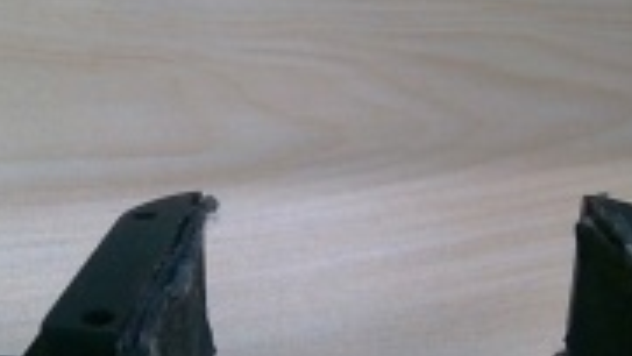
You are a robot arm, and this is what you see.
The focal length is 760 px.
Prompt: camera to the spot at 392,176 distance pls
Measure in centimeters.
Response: 17.5 centimeters

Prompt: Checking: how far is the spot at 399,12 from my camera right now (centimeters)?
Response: 21.4 centimeters

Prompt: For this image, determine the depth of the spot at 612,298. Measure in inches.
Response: 3.6 inches

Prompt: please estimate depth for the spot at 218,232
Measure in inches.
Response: 6.0 inches

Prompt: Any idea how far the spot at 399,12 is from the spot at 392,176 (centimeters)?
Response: 6.0 centimeters

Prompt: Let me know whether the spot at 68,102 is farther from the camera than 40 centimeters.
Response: no

